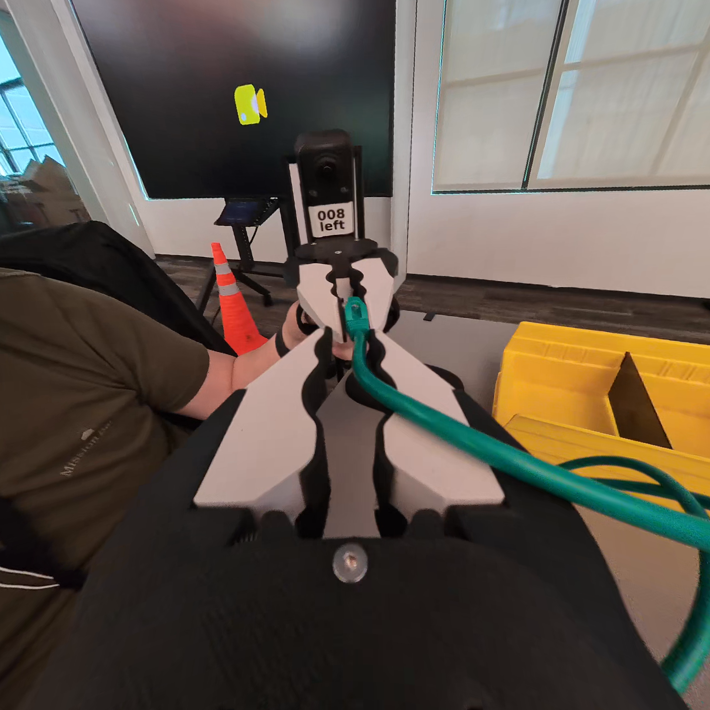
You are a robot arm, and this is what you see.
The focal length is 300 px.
From the camera's point of view, which is nearer: the green boot at <354, 313> or the orange cone at <230, 303>? Answer in a sentence.
The green boot is closer to the camera.

does the yellow bin at <568, 380> exceed 30 cm in distance from the camera
Yes.

Between pixel <499, 39> and pixel <320, 9>, which is nearer the lens? Answer in a sentence.
Pixel <320, 9> is in front.

Please give distance of pixel <656, 318> from pixel <450, 29>. Use centimetres. No need to be exact. Tell me briefly.
About 244 cm apart.

